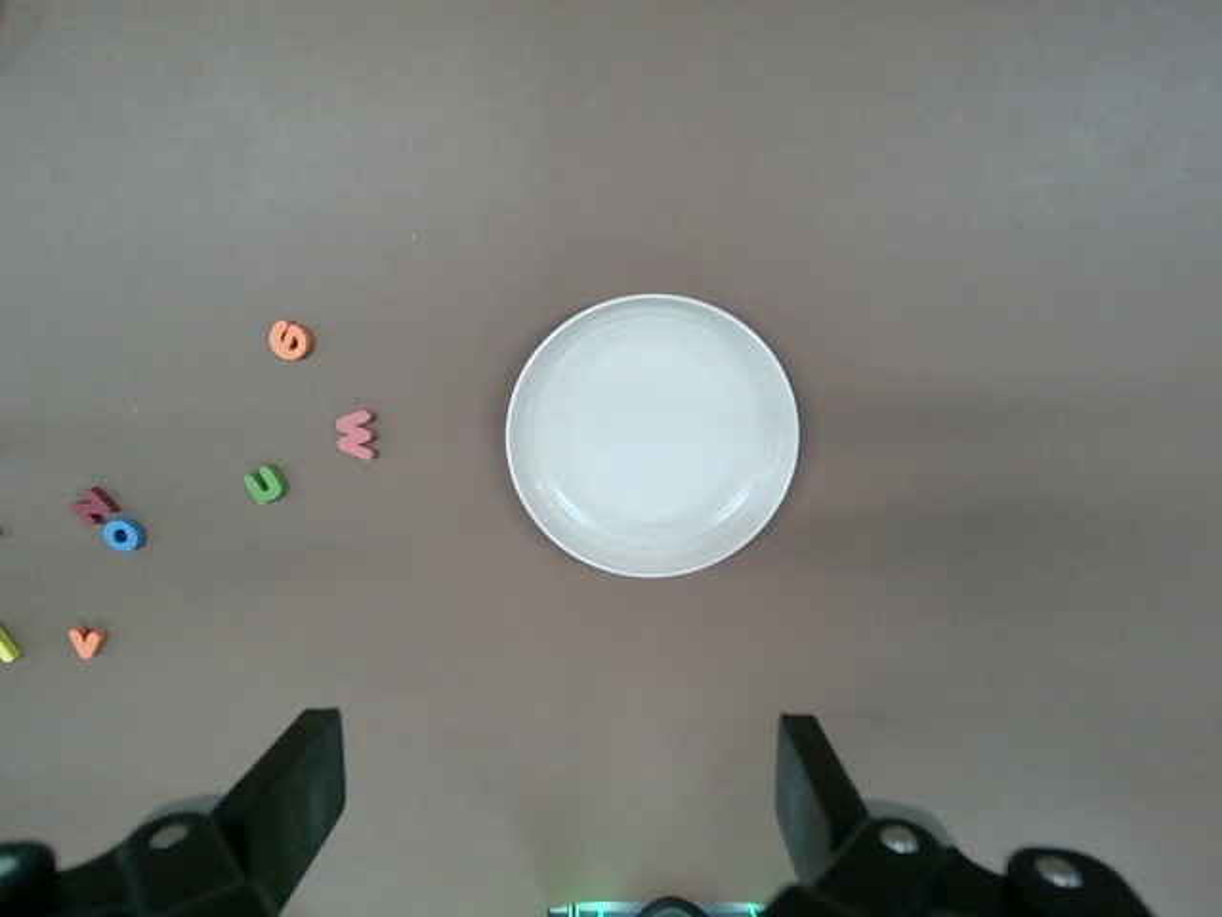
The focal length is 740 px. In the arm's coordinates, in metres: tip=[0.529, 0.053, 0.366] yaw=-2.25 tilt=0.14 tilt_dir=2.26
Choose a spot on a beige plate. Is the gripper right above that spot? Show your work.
Beige plate: pixel (650, 434)
Spot straight below the gripper: (608, 415)
Offset right in the picture ≈ 0.028 m
Offset up in the picture ≈ -0.014 m
Picture right, in the arm's axes = (cos(yaw), sin(yaw)) = (cos(-2.25), sin(-2.25)) = (-0.628, -0.778)
Picture up, in the arm's axes = (-sin(yaw), cos(yaw)) = (0.778, -0.628)
Move = offset right × picture right + offset up × picture up = 0.028 × (-0.628, -0.778) + (-0.014) × (0.778, -0.628) = (-0.028, -0.013) m
Goal = tip + move = (0.529, 0.053) + (-0.028, -0.013) = (0.501, 0.040) m
Distance to move = √((-0.028)² + (-0.013)²) = 0.031 m
Lined up (within 0.02 m)? 0.031 ≥ 0.02, so no
